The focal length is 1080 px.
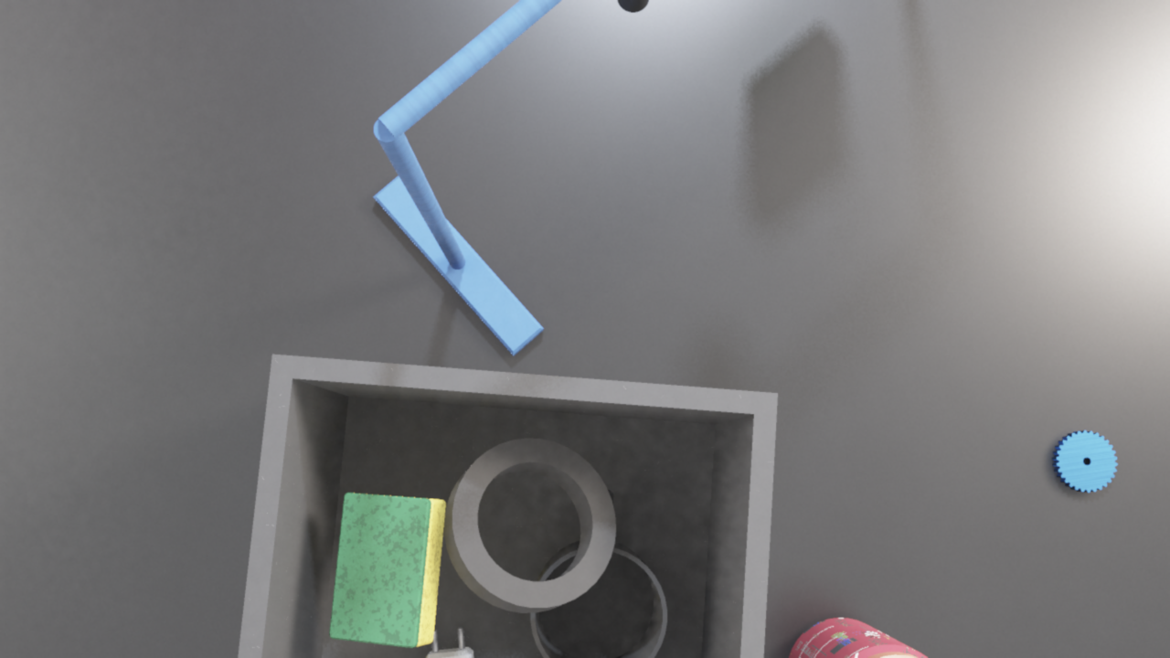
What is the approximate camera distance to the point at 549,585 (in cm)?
67.1

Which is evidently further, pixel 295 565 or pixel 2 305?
pixel 2 305

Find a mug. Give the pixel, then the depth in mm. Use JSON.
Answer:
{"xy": [604, 610], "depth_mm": 783}

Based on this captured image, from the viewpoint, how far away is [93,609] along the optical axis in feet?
2.572

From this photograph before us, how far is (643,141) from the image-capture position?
83.5 centimetres

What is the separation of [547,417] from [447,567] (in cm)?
13.1

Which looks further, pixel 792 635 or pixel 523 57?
pixel 523 57

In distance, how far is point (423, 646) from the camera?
2.565 feet

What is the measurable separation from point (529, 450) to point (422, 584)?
10.8 cm

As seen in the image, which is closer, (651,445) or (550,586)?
(550,586)

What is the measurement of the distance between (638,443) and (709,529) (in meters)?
0.081

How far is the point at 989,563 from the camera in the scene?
2.622 feet

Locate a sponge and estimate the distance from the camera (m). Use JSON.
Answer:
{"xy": [388, 569], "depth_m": 0.663}

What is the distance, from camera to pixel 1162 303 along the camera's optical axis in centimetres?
82.6

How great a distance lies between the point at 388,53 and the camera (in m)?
0.840

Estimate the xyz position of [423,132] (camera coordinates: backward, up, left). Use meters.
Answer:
(-0.833, 0.152, 0.124)

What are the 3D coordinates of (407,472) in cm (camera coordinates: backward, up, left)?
(-79.7, -10.6, 13.1)

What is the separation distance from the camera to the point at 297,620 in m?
0.697

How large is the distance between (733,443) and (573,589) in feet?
0.462
